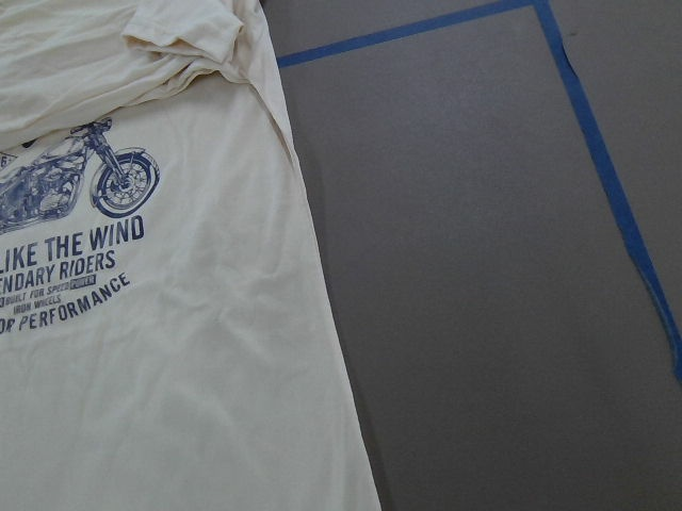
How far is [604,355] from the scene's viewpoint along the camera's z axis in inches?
10.02

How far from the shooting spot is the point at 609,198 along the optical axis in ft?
0.923

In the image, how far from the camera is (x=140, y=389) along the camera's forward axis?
0.291m

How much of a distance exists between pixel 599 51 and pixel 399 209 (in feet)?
0.543

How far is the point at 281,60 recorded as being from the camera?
360 millimetres

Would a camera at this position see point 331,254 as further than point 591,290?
Yes

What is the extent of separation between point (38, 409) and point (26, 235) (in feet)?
0.401

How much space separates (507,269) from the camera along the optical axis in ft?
0.913

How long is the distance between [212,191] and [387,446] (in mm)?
195

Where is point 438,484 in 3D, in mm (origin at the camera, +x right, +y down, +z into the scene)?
(49, 117, 248)

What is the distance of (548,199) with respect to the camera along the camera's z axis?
28.8 centimetres

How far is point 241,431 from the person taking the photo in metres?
0.272

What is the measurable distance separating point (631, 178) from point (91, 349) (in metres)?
0.339

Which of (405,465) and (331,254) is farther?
(331,254)

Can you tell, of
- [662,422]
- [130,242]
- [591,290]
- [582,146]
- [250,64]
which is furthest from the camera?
[250,64]

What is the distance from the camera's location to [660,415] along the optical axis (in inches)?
9.48

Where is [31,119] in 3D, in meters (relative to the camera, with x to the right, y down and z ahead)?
(-0.231, -0.100, 0.364)

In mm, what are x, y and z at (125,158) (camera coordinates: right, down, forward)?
(-156, -69, 354)

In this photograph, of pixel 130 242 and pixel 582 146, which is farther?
pixel 130 242

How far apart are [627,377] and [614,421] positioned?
0.023 metres

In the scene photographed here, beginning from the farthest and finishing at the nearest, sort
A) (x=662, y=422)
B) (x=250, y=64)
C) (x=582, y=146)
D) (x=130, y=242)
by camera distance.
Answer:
1. (x=250, y=64)
2. (x=130, y=242)
3. (x=582, y=146)
4. (x=662, y=422)

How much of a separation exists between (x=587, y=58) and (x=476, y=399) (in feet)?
0.744

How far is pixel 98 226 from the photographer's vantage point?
1.108 feet
